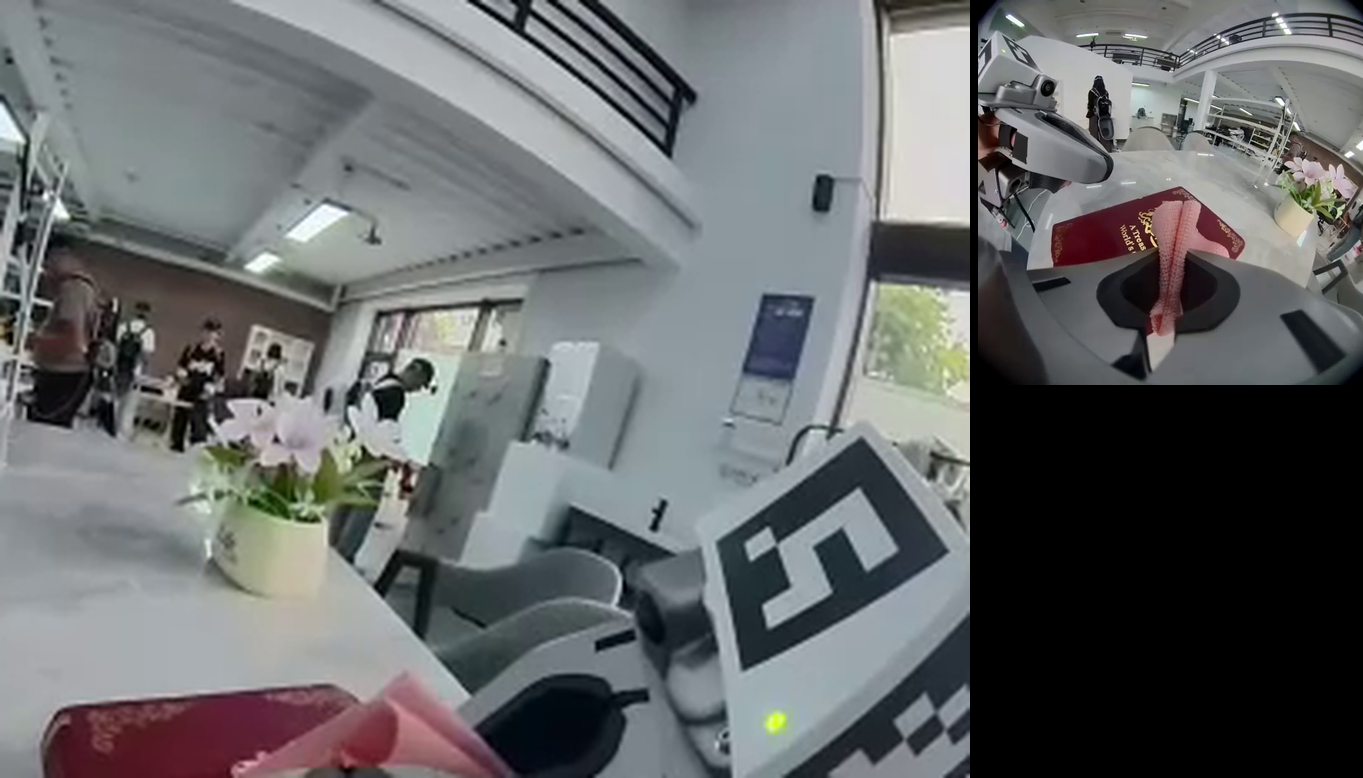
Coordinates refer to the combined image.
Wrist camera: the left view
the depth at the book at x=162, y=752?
The camera is 13.4 centimeters from the book at x=162, y=752.
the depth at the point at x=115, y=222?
The camera is 437.0 centimeters from the point at x=115, y=222.
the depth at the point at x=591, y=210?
The camera is 299.5 centimeters from the point at x=591, y=210.
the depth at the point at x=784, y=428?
The camera is 254.0 centimeters from the point at x=784, y=428.
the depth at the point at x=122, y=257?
The camera is 437.1 centimeters from the point at x=122, y=257.
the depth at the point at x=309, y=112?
The camera is 301.1 centimeters from the point at x=309, y=112.
